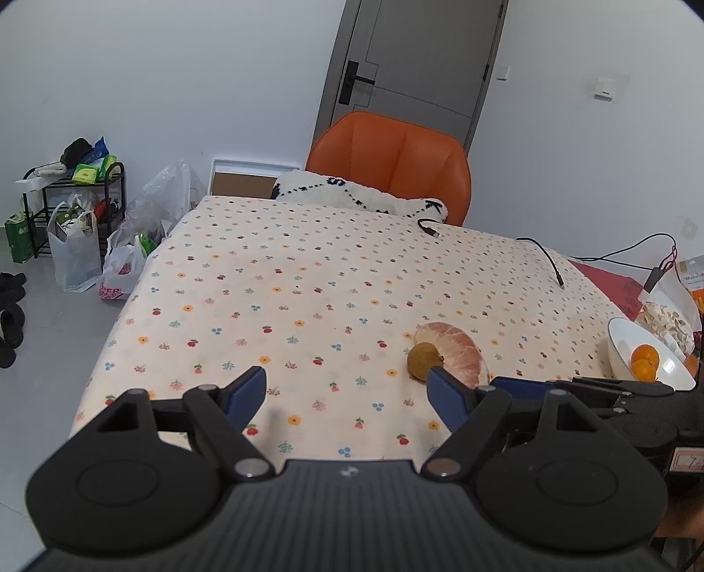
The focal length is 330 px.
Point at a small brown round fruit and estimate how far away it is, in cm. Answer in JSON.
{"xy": [423, 356], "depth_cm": 22.3}
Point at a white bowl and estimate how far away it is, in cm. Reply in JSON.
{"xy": [627, 334], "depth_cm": 32.2}
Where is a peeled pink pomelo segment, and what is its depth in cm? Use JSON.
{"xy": [456, 346], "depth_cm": 24.4}
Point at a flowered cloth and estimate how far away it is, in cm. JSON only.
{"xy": [321, 296], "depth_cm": 29.4}
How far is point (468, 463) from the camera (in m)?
0.061
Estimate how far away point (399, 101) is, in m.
1.495
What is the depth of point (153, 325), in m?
0.210
